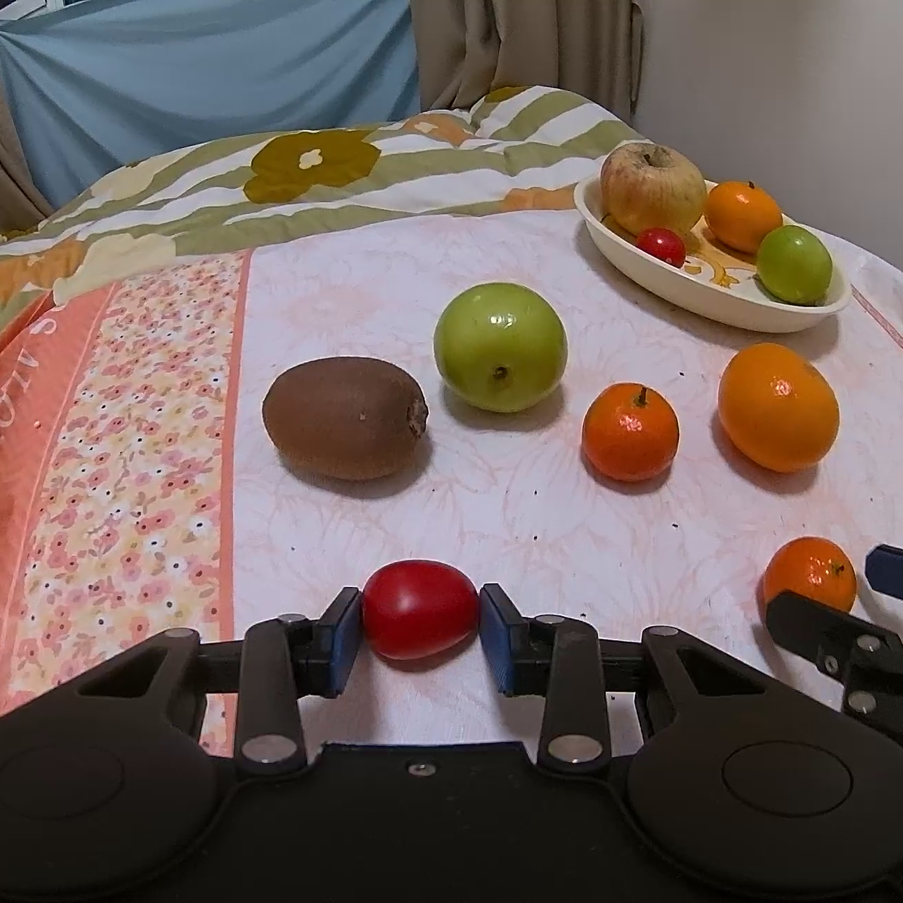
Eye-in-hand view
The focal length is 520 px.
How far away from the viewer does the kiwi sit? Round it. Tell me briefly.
18 centimeters, roughly.
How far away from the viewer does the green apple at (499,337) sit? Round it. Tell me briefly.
19 centimeters, roughly.
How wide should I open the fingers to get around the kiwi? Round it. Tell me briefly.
The kiwi: about 6 centimeters.
